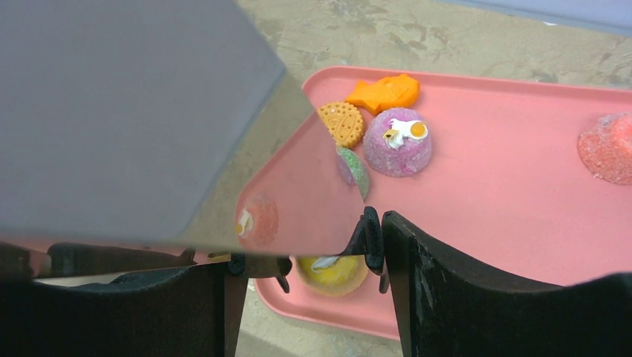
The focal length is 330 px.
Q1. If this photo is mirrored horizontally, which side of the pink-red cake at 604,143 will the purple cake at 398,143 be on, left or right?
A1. right

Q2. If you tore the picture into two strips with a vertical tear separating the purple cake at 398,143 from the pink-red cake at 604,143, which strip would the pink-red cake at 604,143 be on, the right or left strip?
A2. right

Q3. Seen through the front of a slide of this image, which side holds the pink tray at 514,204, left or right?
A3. right

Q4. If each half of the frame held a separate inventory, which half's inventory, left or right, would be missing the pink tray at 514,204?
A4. left

